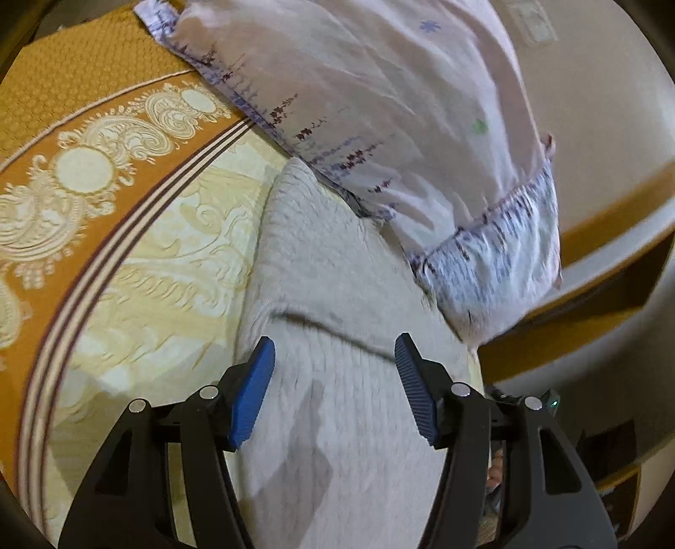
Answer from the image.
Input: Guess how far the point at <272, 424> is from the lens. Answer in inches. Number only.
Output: 4.7
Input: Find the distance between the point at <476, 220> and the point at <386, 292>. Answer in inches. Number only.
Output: 9.7
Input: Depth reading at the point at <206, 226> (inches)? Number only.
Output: 5.9
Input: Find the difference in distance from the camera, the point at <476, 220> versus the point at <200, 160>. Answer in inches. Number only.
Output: 9.9
